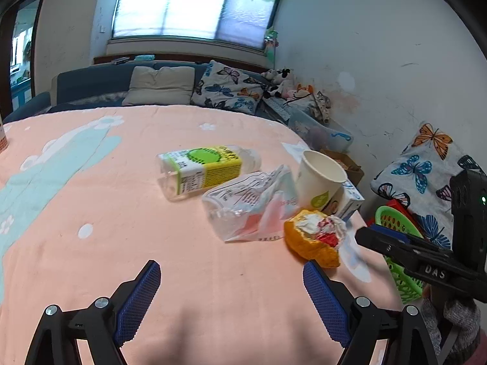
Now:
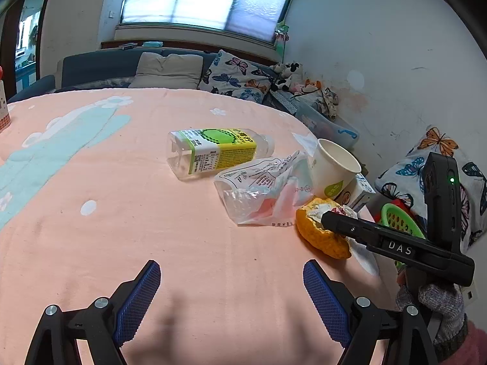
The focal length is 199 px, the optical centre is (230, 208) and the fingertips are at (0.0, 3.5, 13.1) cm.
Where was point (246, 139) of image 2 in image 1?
[231, 156]
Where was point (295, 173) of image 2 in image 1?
[280, 187]
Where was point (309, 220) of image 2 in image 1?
[297, 231]
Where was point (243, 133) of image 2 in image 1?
[229, 150]
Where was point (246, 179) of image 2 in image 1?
[232, 197]
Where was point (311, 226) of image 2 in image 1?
[299, 236]
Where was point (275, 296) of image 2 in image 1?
[260, 309]
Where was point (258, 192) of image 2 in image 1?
[242, 211]
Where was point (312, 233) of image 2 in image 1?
[300, 244]
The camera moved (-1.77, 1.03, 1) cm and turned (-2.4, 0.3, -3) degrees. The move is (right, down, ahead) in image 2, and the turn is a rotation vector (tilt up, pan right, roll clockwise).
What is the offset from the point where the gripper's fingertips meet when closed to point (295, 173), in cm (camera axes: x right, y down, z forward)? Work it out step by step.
Same point in image 1: (280, 187)
Lens distortion: too large to triangulate
Depth by eye ≈ 24.6 cm
Right of the camera ≈ 8.4 cm
Down from the camera ≈ -4.6 cm
Offset = (right, down, depth) - fingertips = (8.4, -4.6, 24.6) - (0.0, 3.5, 13.1) = (8.4, -8.1, 11.5) cm
Would closing now pinch that exact spot? no
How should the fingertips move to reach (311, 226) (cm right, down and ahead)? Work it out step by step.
Same point in image 1: (299, 236)
Lens distortion: too large to triangulate
Depth by eye ≈ 20.2 cm
Right of the camera ≈ 8.8 cm
Down from the camera ≈ 1.9 cm
Offset = (right, down, depth) - fingertips = (8.8, 1.9, 20.2) - (0.0, 3.5, 13.1) = (8.8, -1.6, 7.1) cm
Would closing now pinch that exact spot? no
